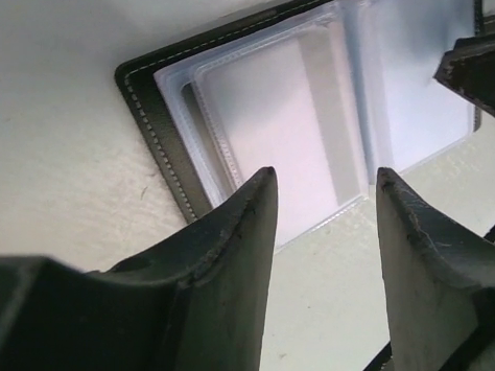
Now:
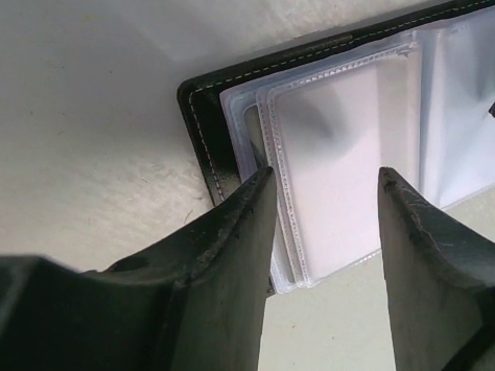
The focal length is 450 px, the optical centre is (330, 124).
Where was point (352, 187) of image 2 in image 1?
[300, 156]
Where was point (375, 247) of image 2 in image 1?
[334, 213]
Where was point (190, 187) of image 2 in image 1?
[141, 165]
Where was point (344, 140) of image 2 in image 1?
[278, 110]
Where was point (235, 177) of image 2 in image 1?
[181, 150]
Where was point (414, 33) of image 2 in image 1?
[336, 5]
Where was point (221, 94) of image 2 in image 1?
[156, 74]
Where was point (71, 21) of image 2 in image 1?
[3, 15]
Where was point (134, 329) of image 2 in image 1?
on the gripper
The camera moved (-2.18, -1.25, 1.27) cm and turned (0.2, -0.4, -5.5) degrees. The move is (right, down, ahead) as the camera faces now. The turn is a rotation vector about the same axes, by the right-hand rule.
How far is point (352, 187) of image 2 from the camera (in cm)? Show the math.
Same point in image 1: (300, 156)
Lens distortion: small
With the camera's turn undone = (300, 156) rotated by (-0.2, 0.4, 5.5) degrees = (300, 155)
Parallax in x = 300 - 352 = -52 px
Pixels from centre = 300 - 330 = -30 px
Depth = (focal length * move right - pixels from centre * move ahead) / parallax = (450 * (-2.18) - (-30) * 1.27) / (-52) = (-981 - (-38.1)) / (-52) = -942.9 / (-52) = 18.1 cm
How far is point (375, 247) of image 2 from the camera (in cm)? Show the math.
Same point in image 1: (334, 213)
Lens distortion: small
With the camera's turn undone = (334, 213) rotated by (-0.2, 0.4, 5.5) degrees = (329, 215)
Parallax in x = 329 - 375 = -46 px
Pixels from centre = 329 - 330 = -1 px
Depth = (focal length * move right - pixels from centre * move ahead) / parallax = (450 * (-2.18) - (-1) * 1.27) / (-46) = (-981 - (-1.27)) / (-46) = -979.73 / (-46) = 21.3 cm
